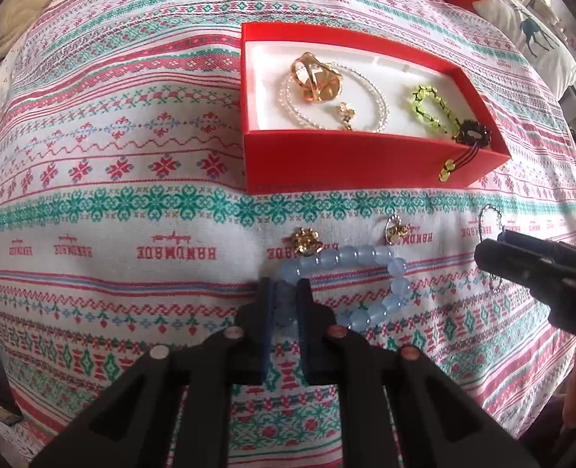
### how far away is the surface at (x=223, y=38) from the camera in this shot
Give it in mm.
147

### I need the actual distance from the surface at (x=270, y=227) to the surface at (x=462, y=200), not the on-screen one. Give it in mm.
156

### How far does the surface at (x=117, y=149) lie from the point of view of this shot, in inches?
4.4

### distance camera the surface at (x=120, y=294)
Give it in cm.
10.2

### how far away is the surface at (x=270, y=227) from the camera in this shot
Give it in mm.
132

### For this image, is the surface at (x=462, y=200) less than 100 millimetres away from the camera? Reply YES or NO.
NO

